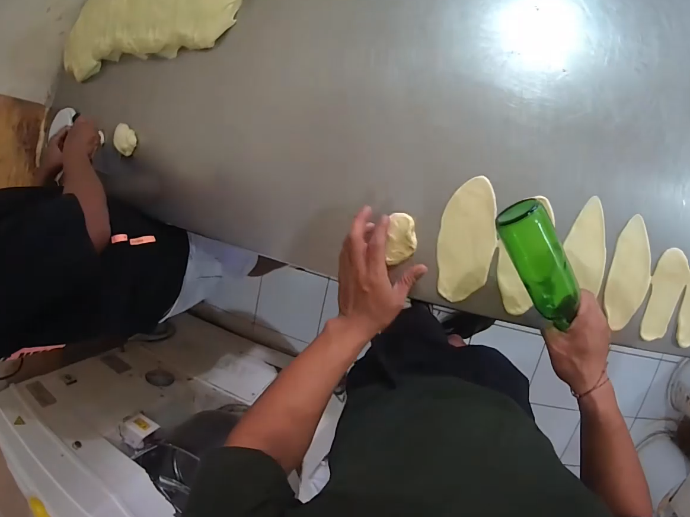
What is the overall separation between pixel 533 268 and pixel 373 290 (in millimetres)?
197

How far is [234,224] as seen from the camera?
0.640m

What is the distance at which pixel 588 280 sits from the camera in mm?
453

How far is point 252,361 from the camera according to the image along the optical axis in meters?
1.420

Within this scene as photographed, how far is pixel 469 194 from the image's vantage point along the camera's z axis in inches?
19.21

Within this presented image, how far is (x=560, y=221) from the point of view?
461 mm

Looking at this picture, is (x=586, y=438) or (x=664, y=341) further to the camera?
(x=664, y=341)

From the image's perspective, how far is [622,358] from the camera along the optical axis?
1.185 metres

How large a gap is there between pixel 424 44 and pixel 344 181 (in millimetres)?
259

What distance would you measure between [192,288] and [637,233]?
90.1 cm

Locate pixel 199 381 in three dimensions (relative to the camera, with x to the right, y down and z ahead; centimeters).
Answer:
(-54.6, 44.6, 121.0)

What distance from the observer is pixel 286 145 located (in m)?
0.589

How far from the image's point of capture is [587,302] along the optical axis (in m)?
0.364

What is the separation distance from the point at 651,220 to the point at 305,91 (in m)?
0.607

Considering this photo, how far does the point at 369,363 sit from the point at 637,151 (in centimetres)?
56.6

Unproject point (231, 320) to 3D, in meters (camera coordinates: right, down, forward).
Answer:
(-0.532, 0.286, 1.622)

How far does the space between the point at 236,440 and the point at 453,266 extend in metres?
0.376

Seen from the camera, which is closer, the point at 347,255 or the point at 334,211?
the point at 347,255

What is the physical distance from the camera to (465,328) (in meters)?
1.227

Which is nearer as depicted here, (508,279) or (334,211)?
(508,279)

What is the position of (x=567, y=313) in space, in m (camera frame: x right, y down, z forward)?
(0.262, 0.070, 0.374)
